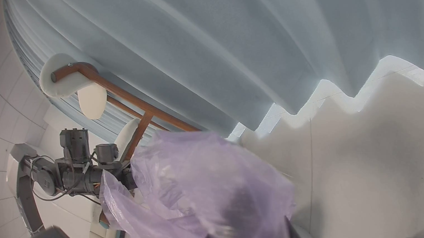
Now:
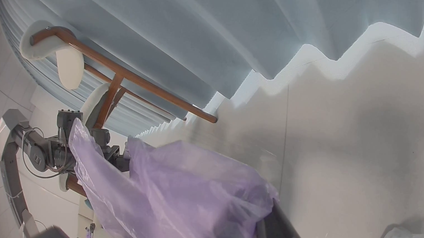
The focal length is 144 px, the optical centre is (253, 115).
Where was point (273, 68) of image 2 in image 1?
[295, 103]
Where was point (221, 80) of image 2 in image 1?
[245, 114]
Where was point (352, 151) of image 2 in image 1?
[370, 179]
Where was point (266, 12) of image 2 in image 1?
[288, 55]
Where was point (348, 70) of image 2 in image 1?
[363, 104]
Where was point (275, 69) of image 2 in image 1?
[297, 105]
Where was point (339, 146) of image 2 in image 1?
[359, 175]
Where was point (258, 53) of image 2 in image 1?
[282, 92]
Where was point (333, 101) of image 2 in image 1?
[352, 134]
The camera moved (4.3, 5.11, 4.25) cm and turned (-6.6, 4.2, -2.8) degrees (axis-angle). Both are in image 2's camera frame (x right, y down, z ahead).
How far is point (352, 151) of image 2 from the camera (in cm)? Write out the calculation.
Match in image 1: (370, 179)
Lens distortion: too large to triangulate
Estimated depth ≈ 22.0 cm
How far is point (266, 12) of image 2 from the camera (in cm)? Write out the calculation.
Match in image 1: (288, 55)
Lens distortion: too large to triangulate
Estimated depth ≈ 29.5 cm
